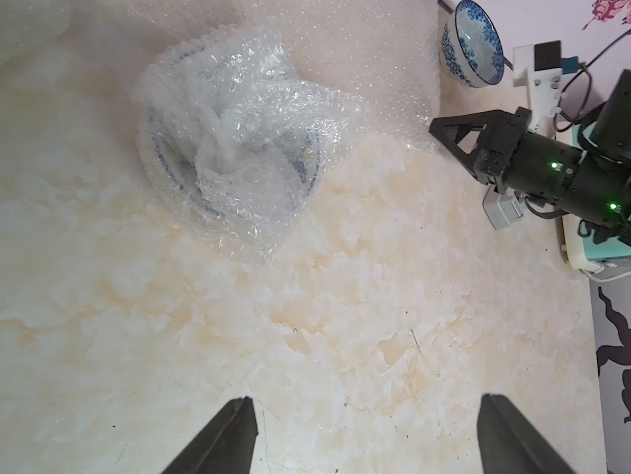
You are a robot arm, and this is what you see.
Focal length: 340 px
distance from camera to pixel (107, 361), in centimetres? -> 24.4
Would you say pixel (583, 370) sits under 26 cm away from the camera? (Y/N) -> N
Pixel (397, 264) is further than pixel (88, 141) by how much, in centimetres? -> 12.1
What's the distance from my viewpoint to pixel (182, 20), in centimetres? -> 30.0
Estimate the camera's range to pixel (67, 238). (Unit: centimetres) -> 24.4
Length of the straight line joining pixel (67, 238) and pixel (182, 20), in centimetres? -> 18.4
At what distance from the camera does pixel (574, 231) appear, in centimetres? -> 55.5
